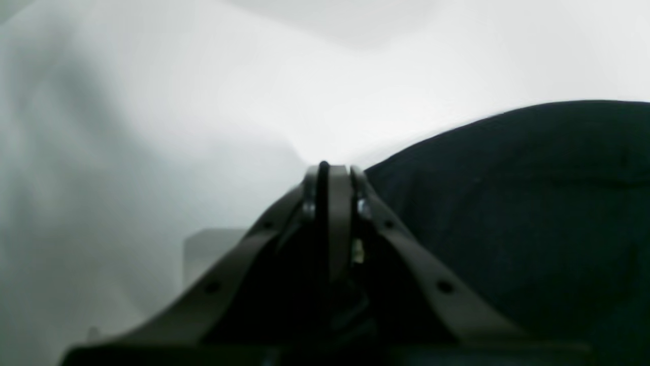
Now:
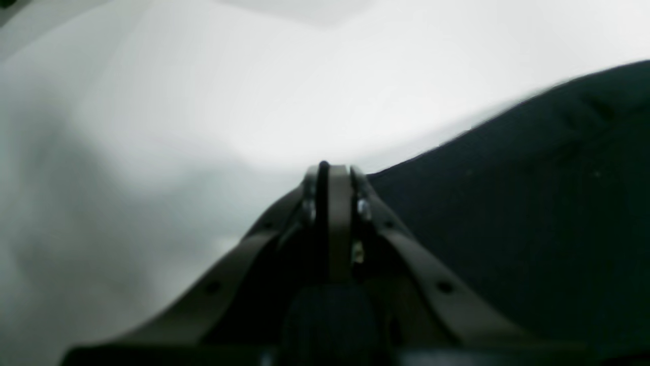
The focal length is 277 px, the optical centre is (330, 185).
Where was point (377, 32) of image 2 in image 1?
[432, 70]
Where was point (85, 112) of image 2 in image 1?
[18, 142]
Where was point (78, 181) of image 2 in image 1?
[11, 239]
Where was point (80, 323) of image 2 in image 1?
out of view
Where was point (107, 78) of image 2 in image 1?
[50, 95]
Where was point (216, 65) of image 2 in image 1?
[201, 94]
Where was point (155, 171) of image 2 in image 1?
[112, 238]
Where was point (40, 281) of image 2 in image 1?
out of view
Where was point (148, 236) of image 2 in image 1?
[103, 326]
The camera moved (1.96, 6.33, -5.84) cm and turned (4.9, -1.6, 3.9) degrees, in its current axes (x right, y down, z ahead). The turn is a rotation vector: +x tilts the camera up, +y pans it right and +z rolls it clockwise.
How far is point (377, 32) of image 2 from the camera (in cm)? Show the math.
Match in image 1: (432, 70)
Lens distortion: small
Corrected for the turn = (432, 70) rotated by (-4.9, 1.6, -3.9) degrees = (430, 89)
Disparity in y = 89 - 32 = 57 px
Pixels from centre = 89 - 185 = -96 px
Depth = (focal length * move down - pixels from centre * move ahead) / disparity = (277 * 6.33 - (-96) * (-5.84)) / 57 = (1753.41 - 560.64) / 57 = 1192.77 / 57 = 20.9 cm
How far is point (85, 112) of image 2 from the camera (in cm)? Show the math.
Match in image 1: (18, 142)
Lens distortion: too large to triangulate
Depth ~ 23.2 cm
